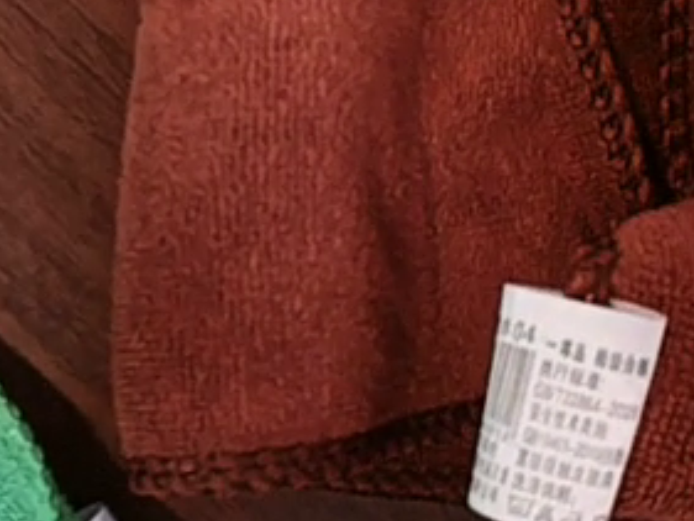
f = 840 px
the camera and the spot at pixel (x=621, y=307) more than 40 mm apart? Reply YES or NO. YES
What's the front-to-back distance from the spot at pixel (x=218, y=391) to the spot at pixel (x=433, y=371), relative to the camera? Something like 20 mm.
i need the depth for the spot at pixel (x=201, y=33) It's 102 mm away.
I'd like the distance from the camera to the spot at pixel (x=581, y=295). Somewhere near 85 mm.
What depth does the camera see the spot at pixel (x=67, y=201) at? Roughly 118 mm from the viewpoint.
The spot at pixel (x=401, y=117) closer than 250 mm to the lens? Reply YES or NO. YES
